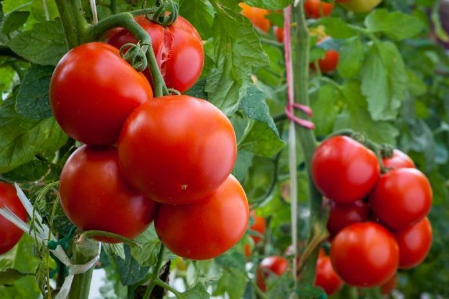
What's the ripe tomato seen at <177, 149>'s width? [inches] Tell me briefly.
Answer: Somewhere near 2.8 in.
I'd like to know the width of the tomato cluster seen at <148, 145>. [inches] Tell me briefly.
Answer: Approximately 5.9 in.
